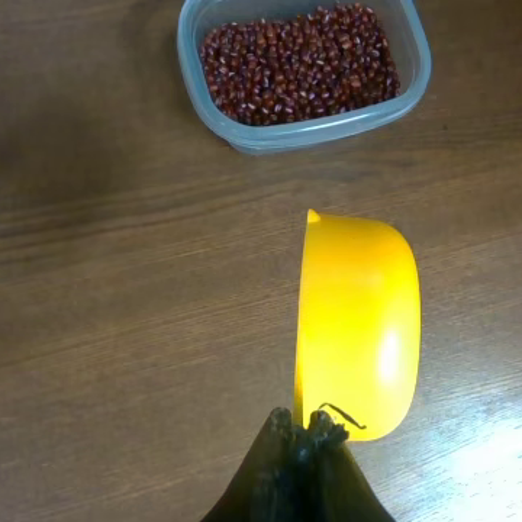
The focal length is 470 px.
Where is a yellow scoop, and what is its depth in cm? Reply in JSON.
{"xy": [358, 342], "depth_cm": 9.4}
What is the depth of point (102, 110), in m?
0.351
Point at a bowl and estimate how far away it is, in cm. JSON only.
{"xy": [316, 128], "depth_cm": 29.5}
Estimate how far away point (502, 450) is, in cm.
35.3
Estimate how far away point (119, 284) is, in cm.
33.3
